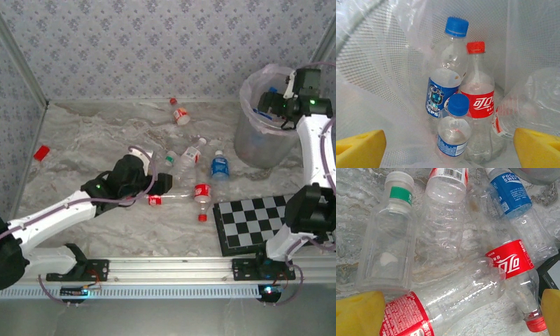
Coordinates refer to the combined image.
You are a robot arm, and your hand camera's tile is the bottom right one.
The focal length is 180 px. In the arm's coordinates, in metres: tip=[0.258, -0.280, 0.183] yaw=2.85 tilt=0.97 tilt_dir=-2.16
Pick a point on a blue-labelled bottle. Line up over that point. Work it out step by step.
Blue-labelled bottle: at (512, 199)
Going straight down, the gripper lands at: (422, 310)
Offset right in the picture ≈ 0.135 m
Offset up in the picture ≈ 0.175 m
Picture right, in the arm's axes = (cos(yaw), sin(yaw)) = (cos(2.85), sin(2.85)) = (-0.958, 0.287)
Picture up, in the arm's axes = (-sin(yaw), cos(yaw)) = (-0.287, -0.958)
Move = offset right × picture right + offset up × picture up = 0.135 × (-0.958, 0.287) + 0.175 × (-0.287, -0.958) = (-0.180, -0.129) m
Target = tip + move = (0.258, -0.280) + (-0.180, -0.129) = (0.078, -0.409) m
Distance to move = √((-0.180)² + (-0.129)²) = 0.221 m
Lined up to begin with (within 0.02 m)? 0.221 ≥ 0.02, so no
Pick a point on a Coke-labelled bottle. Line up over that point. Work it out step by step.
Coke-labelled bottle: at (449, 298)
Going straight down, the gripper lands at: (422, 310)
Offset right in the picture ≈ 0.030 m
Offset up in the picture ≈ 0.013 m
Picture right, in the arm's axes = (cos(yaw), sin(yaw)) = (cos(2.85), sin(2.85)) = (-0.958, 0.287)
Picture up, in the arm's axes = (-sin(yaw), cos(yaw)) = (-0.287, -0.958)
Move = offset right × picture right + offset up × picture up = 0.030 × (-0.958, 0.287) + 0.013 × (-0.287, -0.958) = (-0.032, -0.004) m
Target = tip + move = (0.258, -0.280) + (-0.032, -0.004) = (0.226, -0.284) m
Distance to move = √((-0.032)² + (-0.004)²) = 0.032 m
Lined up to begin with (within 0.02 m)? 0.032 ≥ 0.02, so no
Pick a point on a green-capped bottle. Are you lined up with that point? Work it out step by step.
Green-capped bottle: at (387, 247)
Going straight down, the gripper lands at: (422, 310)
Offset right in the picture ≈ -0.044 m
Offset up in the picture ≈ 0.064 m
Picture right, in the arm's axes = (cos(yaw), sin(yaw)) = (cos(2.85), sin(2.85)) = (-0.958, 0.287)
Picture up, in the arm's axes = (-sin(yaw), cos(yaw)) = (-0.287, -0.958)
Move = offset right × picture right + offset up × picture up = -0.044 × (-0.958, 0.287) + 0.064 × (-0.287, -0.958) = (0.024, -0.074) m
Target = tip + move = (0.258, -0.280) + (0.024, -0.074) = (0.282, -0.354) m
Distance to move = √(0.024² + (-0.074)²) = 0.078 m
Lined up (within 0.02 m)? 0.078 ≥ 0.02, so no
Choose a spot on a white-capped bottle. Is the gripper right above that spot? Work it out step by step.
White-capped bottle: at (446, 197)
Going straight down, the gripper lands at: (422, 310)
Offset right in the picture ≈ 0.020 m
Offset up in the picture ≈ 0.146 m
Picture right, in the arm's axes = (cos(yaw), sin(yaw)) = (cos(2.85), sin(2.85)) = (-0.958, 0.287)
Picture up, in the arm's axes = (-sin(yaw), cos(yaw)) = (-0.287, -0.958)
Move = offset right × picture right + offset up × picture up = 0.020 × (-0.958, 0.287) + 0.146 × (-0.287, -0.958) = (-0.061, -0.134) m
Target = tip + move = (0.258, -0.280) + (-0.061, -0.134) = (0.197, -0.414) m
Distance to move = √((-0.061)² + (-0.134)²) = 0.147 m
Lined up (within 0.02 m)? 0.147 ≥ 0.02, so no
